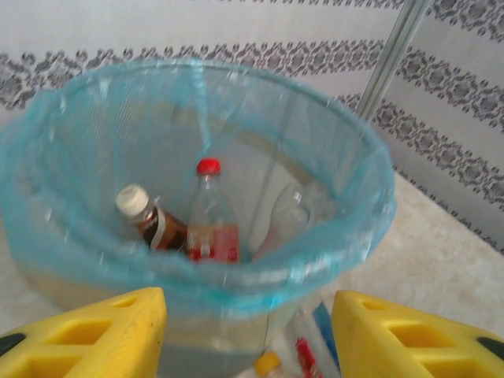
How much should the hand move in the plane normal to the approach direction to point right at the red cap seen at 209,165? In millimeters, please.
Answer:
The in-plane displacement from the gripper axis to the red cap seen at 209,165 amounts to 50 mm to the left and 69 mm down.
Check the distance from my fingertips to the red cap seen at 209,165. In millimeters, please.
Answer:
It measures 305 mm.
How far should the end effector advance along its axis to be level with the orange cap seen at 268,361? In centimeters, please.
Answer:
It's 15.8 cm.
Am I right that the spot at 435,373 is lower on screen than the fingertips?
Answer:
Yes.
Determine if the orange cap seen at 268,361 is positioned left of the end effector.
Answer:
no
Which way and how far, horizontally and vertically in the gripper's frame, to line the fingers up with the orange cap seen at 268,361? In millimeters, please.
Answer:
It's 23 mm to the right and 252 mm down.
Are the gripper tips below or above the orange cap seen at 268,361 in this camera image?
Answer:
In the camera image, the gripper tips are above the orange cap seen at 268,361.
